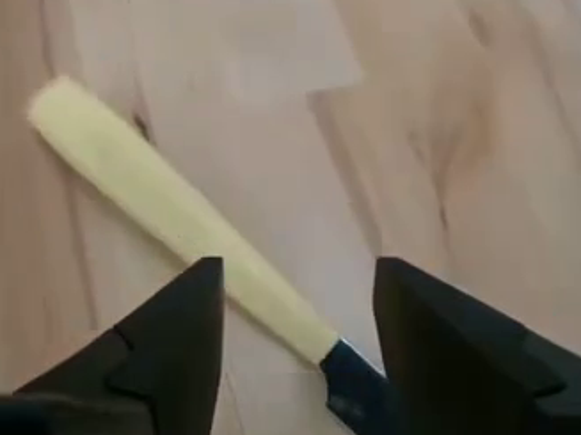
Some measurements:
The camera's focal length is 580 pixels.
1. Across and up/down, how far is the knife from where the TCP is pointing?
Left 0.058 meters; up 0.007 meters
2. After going 0.12 meters forward, am I still short of the knife? Yes or no?
No
